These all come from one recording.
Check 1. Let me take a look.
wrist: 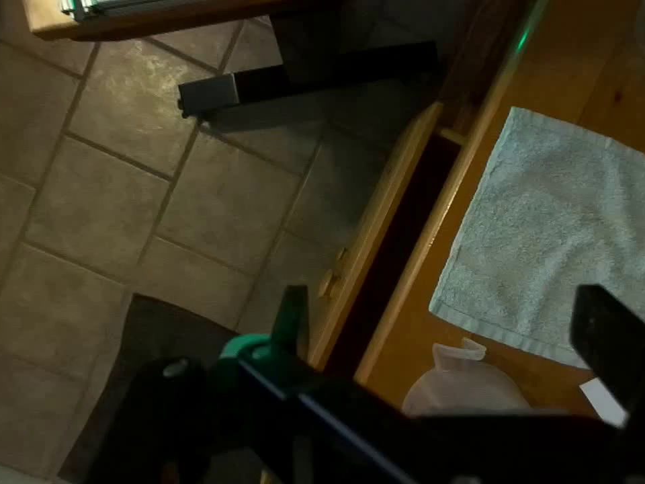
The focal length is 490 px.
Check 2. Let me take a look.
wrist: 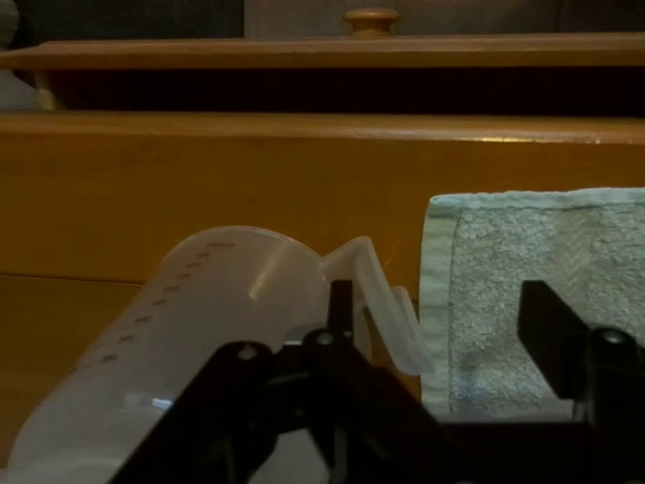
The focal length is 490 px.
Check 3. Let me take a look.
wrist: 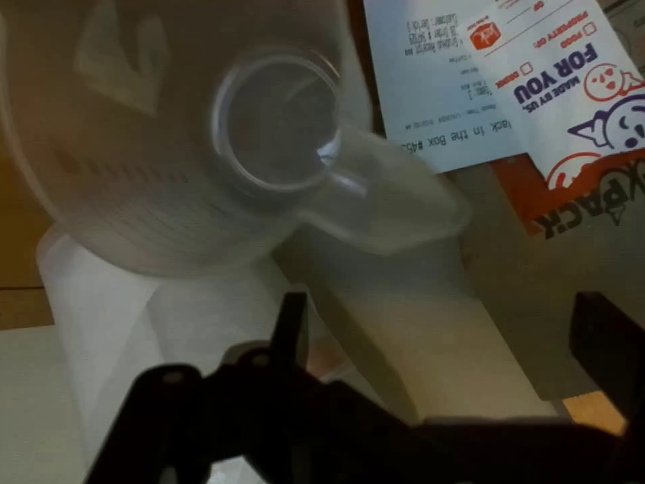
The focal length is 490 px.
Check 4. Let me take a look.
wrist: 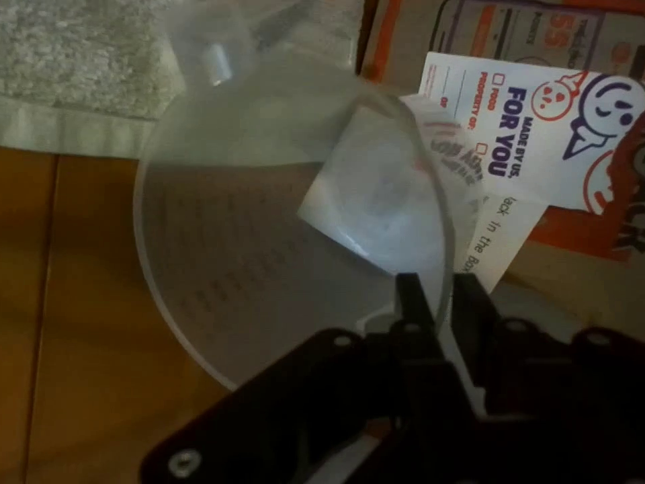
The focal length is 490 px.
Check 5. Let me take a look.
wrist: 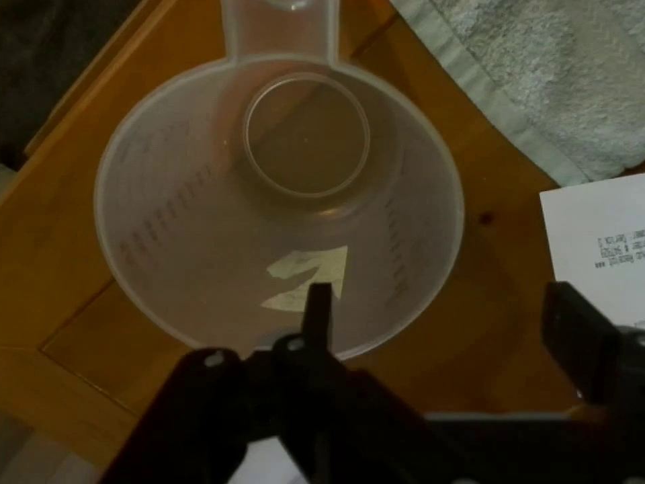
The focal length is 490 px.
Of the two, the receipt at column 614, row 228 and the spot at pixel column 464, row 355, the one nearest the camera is the receipt at column 614, row 228.
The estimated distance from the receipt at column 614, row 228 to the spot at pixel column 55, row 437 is 0.46 m.
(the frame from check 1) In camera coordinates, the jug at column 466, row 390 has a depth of 0.46 m.
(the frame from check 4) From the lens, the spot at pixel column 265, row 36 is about 0.22 m away.
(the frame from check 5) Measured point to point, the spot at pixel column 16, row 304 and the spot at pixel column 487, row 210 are 0.33 m apart.
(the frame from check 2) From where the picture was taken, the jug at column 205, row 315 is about 0.18 m away.
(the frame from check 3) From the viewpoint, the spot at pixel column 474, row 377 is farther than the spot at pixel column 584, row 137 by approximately 0.05 m.
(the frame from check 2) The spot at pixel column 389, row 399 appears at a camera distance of 0.09 m.
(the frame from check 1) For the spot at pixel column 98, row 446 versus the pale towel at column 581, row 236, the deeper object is the spot at pixel column 98, row 446.
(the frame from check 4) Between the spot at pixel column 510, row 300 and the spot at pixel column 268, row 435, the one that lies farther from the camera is the spot at pixel column 510, row 300.
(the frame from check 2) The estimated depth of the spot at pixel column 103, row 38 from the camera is 1.21 m.
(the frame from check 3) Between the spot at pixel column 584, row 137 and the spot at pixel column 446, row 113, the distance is 0.08 m.
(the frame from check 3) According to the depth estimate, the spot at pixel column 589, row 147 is 0.28 m from the camera.
